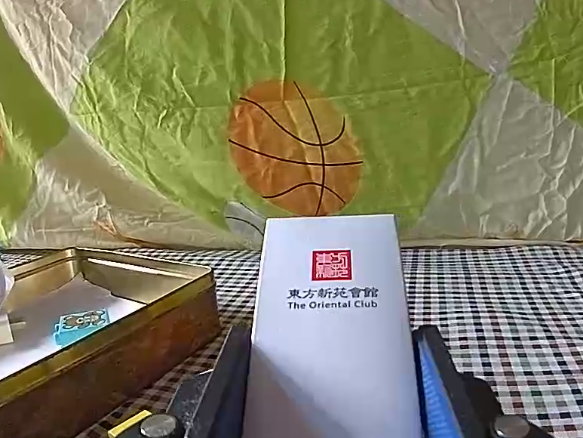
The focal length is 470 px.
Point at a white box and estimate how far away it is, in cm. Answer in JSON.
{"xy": [332, 390], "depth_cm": 9.9}
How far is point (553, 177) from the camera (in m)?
0.506
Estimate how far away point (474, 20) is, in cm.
47.8
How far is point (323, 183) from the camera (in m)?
0.528
